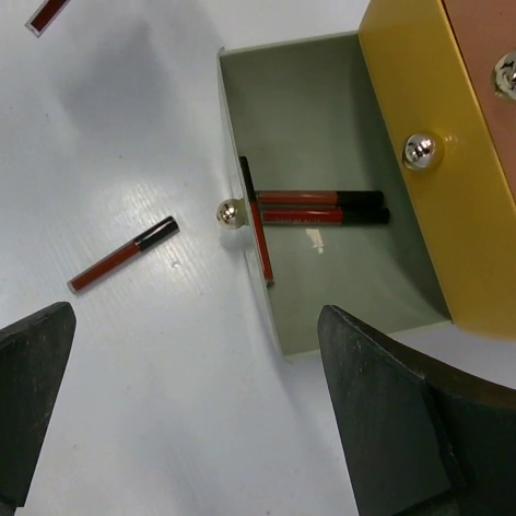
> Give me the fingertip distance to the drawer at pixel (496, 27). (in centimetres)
18.5
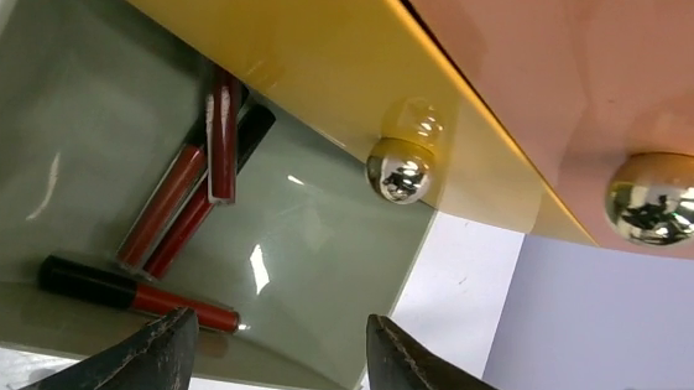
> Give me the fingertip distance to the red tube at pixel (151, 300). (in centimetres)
9.4
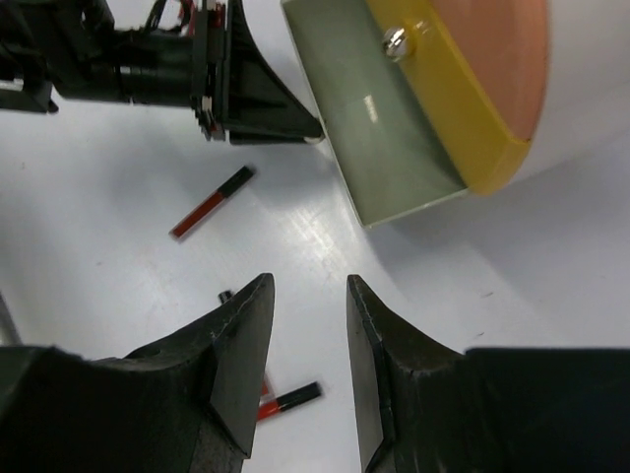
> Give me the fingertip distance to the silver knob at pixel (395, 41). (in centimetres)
18.4
